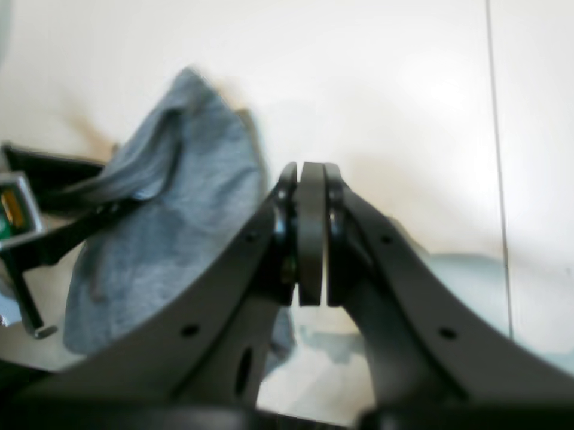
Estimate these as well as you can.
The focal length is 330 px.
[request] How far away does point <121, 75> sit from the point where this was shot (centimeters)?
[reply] Along the camera's viewing axis, point <121, 75> is 30.0 cm out.
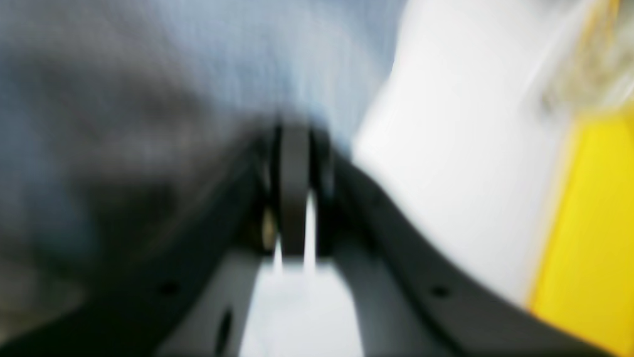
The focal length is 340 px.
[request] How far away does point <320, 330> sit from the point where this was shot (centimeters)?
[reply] Along the camera's viewing axis, point <320, 330> is 26.6 cm out.
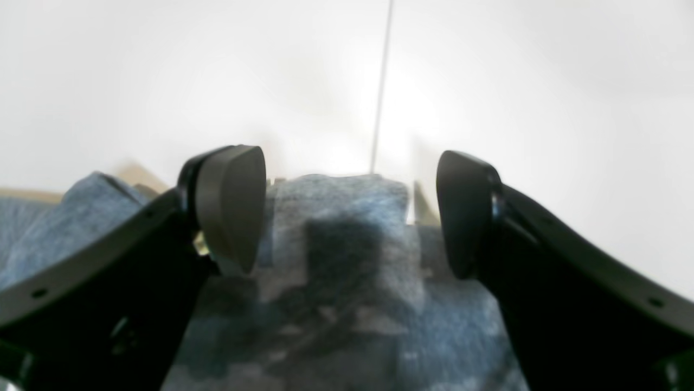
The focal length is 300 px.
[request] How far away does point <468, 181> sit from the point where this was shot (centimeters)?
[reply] Along the camera's viewing axis, point <468, 181> is 8.4 cm out.
